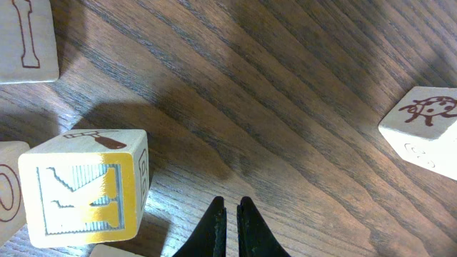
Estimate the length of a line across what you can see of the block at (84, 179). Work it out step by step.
Real size ≈ 3.9 cm
Endpoints: (81, 130), (90, 243)
Size in the image = √((90 - 81)² + (243 - 130)²) = 113 px
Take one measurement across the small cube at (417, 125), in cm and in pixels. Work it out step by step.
Real size ≈ 3.9 cm
Endpoints: (417, 86), (417, 164)
Size in the image = 164 - 86 = 78 px
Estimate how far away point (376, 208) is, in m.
0.132
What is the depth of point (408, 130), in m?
0.105
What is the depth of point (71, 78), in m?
0.087
